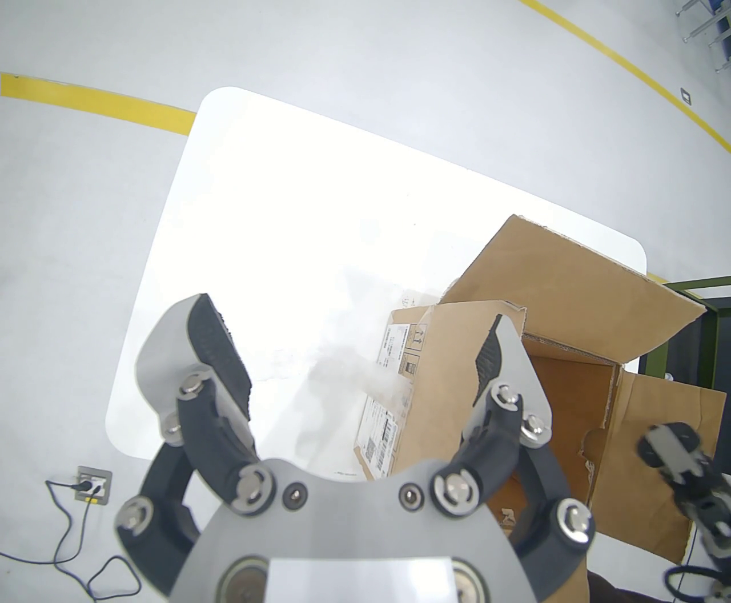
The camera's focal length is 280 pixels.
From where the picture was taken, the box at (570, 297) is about 28.6 cm away.
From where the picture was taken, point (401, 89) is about 118.3 cm away.
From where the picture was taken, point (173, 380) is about 8.6 cm away.
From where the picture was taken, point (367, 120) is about 114.2 cm away.
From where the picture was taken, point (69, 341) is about 85.8 cm away.
